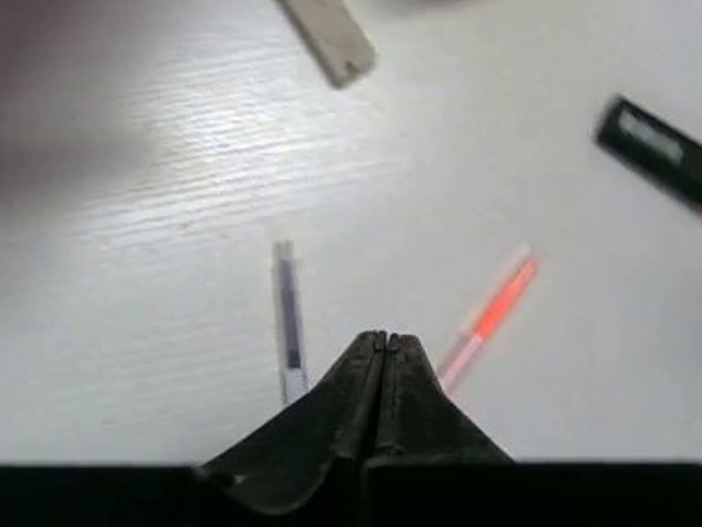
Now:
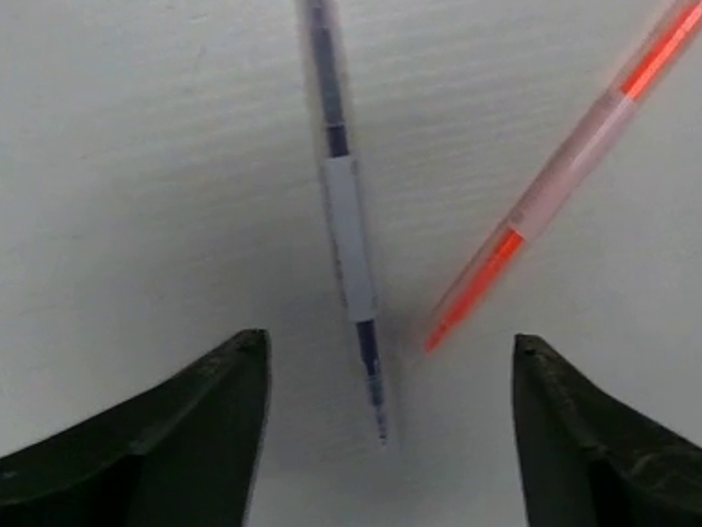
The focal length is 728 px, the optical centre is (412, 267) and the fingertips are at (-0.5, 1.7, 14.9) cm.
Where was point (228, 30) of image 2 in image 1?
[229, 290]
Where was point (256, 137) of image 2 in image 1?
[241, 357]
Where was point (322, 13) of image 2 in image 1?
[289, 282]
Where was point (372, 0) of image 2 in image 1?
[319, 275]
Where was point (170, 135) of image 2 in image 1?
[186, 355]
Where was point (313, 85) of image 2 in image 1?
[280, 325]
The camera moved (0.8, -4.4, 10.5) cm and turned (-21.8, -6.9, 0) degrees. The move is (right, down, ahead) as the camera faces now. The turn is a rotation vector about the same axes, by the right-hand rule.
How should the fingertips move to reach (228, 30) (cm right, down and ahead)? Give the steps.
In image 1: (229, 290)
Lens distortion: small
Without the rotation = (229, 290) rotated by (21.8, 6.9, 0) degrees = (312, 5)
Shift in x = 312 - 228 = 84 px
Pixels from centre = 312 - 412 = -100 px
Depth = (focal length * move right - pixels from centre * move ahead) / shift = (728 * 0.8 - (-100) * 10.5) / 84 = (582.4 - (-1050)) / 84 = 1632.4 / 84 = 19.4 cm
Right of the camera = (x - centre x) * depth / focal length = (228 - 412) * 19.4 / 728 = -4.9 cm
Down from the camera = (y - centre y) * depth / focal length = (30 - 267) * 19.4 / 728 = -6.3 cm
From the fingertips = (right, down, depth) - fingertips = (-4.9, -6.3, 19.4) - (-0.5, 1.7, 14.9) = (-4.4, -8.0, 4.5) cm
Would closing now pinch that exact spot? no
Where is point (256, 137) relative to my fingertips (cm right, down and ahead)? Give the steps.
In image 1: (241, 357)
Lens distortion: small
Without the rotation = (241, 357) rotated by (21.8, 6.9, 0) degrees = (329, 76)
Shift in x = 329 - 256 = 73 px
Pixels from centre = 329 - 412 = -83 px
Depth = (focal length * move right - pixels from centre * move ahead) / shift = (728 * 0.8 - (-83) * 10.5) / 73 = (582.4 - (-871.5)) / 73 = 1453.9 / 73 = 19.9 cm
Right of the camera = (x - centre x) * depth / focal length = (256 - 412) * 19.9 / 728 = -4.3 cm
Down from the camera = (y - centre y) * depth / focal length = (137 - 267) * 19.9 / 728 = -3.6 cm
From the fingertips = (right, down, depth) - fingertips = (-4.3, -3.6, 19.9) - (-0.5, 1.7, 14.9) = (-3.8, -5.3, 5.0) cm
Would closing now pinch that exact spot? no
